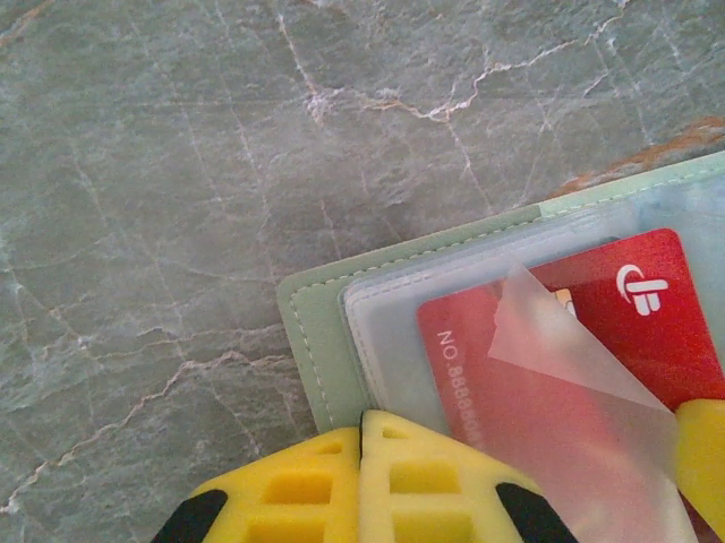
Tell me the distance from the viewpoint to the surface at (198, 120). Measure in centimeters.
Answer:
9.2 cm.
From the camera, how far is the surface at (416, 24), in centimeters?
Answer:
9.2 cm.
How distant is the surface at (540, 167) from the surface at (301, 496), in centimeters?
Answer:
8.0 cm.
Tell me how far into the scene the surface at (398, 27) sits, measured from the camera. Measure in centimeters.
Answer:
9.2 cm.
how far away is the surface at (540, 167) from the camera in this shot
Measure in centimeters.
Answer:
9.5 cm.
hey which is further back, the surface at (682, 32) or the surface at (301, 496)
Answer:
The surface at (682, 32).
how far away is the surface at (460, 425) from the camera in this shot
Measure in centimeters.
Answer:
8.9 cm.
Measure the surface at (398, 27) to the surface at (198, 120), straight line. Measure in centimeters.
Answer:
4.6 cm.
